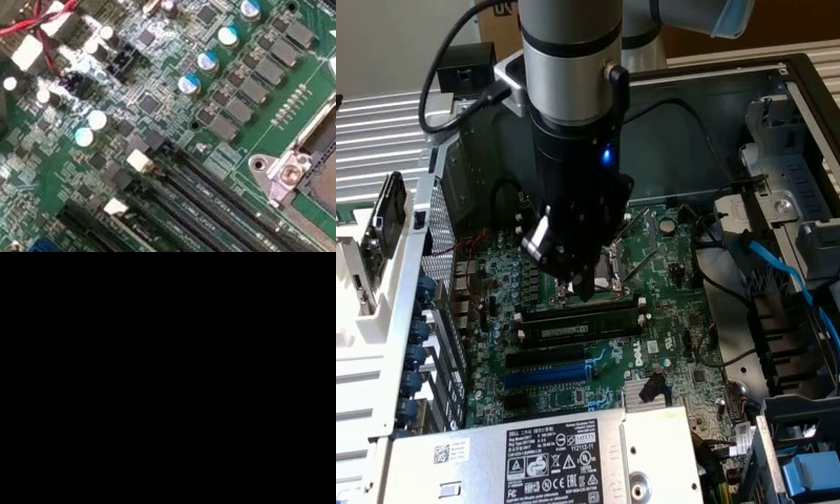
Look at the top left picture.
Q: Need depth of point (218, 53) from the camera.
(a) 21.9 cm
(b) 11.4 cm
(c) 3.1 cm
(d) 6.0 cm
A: (a) 21.9 cm
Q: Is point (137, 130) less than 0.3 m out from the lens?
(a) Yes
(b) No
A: (a) Yes
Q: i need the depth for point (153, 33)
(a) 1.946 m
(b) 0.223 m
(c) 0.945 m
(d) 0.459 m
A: (b) 0.223 m
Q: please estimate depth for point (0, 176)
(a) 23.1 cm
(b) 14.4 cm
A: (a) 23.1 cm
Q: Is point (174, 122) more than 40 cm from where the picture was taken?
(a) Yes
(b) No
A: (b) No
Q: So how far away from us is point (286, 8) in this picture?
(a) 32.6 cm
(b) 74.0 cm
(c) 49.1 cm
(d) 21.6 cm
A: (d) 21.6 cm
